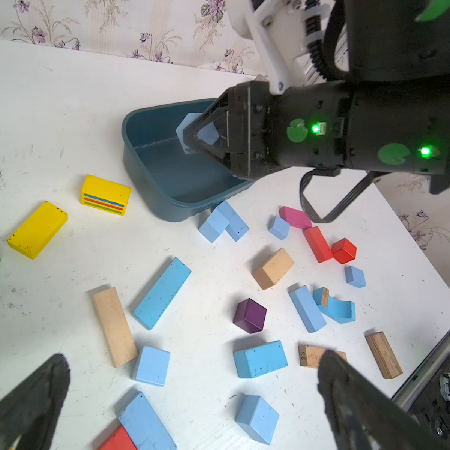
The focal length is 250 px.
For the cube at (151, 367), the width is 3.4 cm.
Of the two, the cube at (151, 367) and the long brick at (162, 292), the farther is the long brick.
